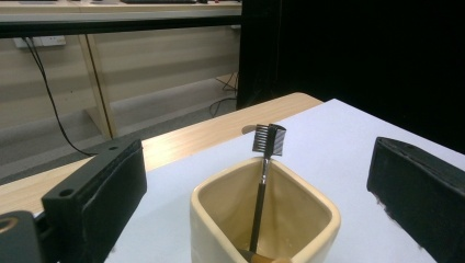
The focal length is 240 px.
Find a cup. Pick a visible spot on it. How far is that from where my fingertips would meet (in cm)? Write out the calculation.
Where the fingertips would meet: pixel (254, 145), depth ≈ 11.2 cm
Cup: pixel (208, 218), depth ≈ 14.6 cm
Ahead = object depth - fingertip depth = 14.6 - 11.2 = 3.4 cm
Right of the fingertips ≈ -2.5 cm
Down from the fingertips ≈ 4.8 cm
Total distance = sqrt(ahead^2 + right^2 + down^2) = sqrt(3.4^2 + (-2.5)^2 + 4.8^2) = 6.4 cm
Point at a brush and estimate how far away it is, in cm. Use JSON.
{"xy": [269, 140], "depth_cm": 18.8}
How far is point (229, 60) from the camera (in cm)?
178.3
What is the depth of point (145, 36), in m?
1.29
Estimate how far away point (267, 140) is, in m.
0.19
